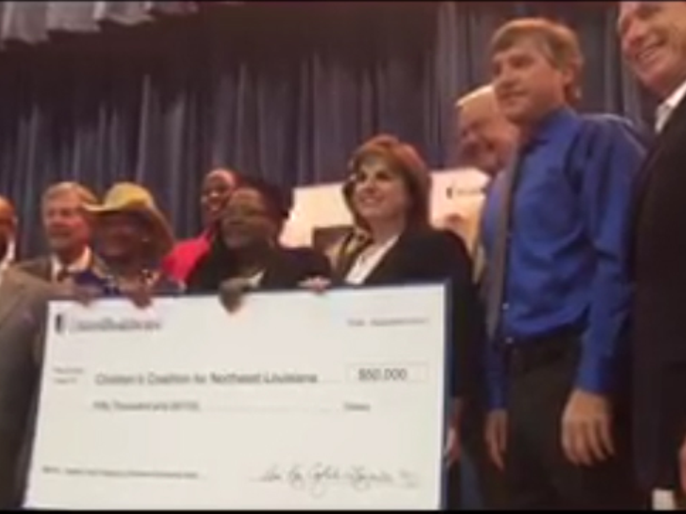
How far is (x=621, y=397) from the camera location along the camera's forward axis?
61.4 inches

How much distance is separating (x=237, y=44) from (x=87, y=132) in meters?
0.62

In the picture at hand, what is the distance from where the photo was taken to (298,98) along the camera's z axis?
2.93 metres

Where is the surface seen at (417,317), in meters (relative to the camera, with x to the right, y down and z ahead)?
(0.09, 0.07, 1.59)

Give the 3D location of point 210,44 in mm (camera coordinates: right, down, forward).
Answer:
(-273, -438, 2707)

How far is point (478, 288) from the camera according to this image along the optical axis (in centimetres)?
171

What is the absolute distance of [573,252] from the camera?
162 cm

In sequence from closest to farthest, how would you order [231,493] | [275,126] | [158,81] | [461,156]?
[231,493], [461,156], [158,81], [275,126]

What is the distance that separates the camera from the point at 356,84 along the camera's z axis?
9.89 ft

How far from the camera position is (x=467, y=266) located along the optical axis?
1720 mm

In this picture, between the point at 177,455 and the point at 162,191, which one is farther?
the point at 162,191

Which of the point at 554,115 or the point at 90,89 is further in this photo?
the point at 90,89

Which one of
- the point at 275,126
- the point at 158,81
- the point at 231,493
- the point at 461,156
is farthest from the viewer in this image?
the point at 275,126

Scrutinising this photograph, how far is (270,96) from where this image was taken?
283cm

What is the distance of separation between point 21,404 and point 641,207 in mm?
859

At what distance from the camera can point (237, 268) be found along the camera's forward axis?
186 cm

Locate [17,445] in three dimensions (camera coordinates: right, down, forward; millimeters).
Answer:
(-442, 256, 1781)

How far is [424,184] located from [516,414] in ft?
1.16

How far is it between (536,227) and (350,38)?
1442mm

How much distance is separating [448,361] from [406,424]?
9 cm

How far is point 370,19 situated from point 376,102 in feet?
0.68

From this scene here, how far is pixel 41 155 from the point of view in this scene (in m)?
2.18

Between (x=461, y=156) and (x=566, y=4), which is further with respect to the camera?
(x=566, y=4)
